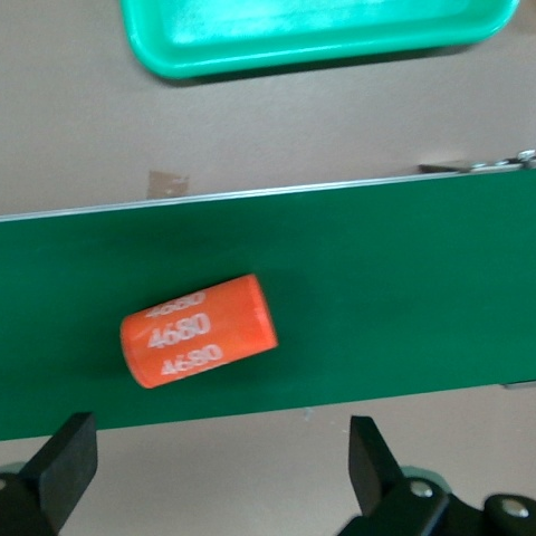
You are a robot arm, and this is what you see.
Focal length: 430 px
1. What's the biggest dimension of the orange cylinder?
About 8.5cm.
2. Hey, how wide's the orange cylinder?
About 4.5cm.
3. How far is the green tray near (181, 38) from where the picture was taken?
About 28.9cm.
